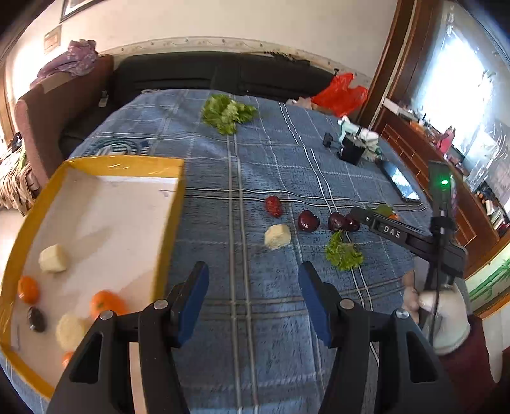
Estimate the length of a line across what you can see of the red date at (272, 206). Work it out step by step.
Real size ~ 3.2 cm
Opposite edges: (268, 196), (278, 217)
Size in pixels = sqrt((278 - 268)**2 + (217 - 196)**2) = 23 px
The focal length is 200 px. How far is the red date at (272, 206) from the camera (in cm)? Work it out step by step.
Distance = focal length * real size / size in pixels = 200 * 3.2 / 23 = 27.8 cm
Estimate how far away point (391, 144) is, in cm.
103.3
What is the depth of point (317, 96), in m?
1.065
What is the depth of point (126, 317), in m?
0.062
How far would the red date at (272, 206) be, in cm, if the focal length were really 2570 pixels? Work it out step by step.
Distance = focal length * real size / size in pixels = 2570 * 3.2 / 23 = 357.6 cm
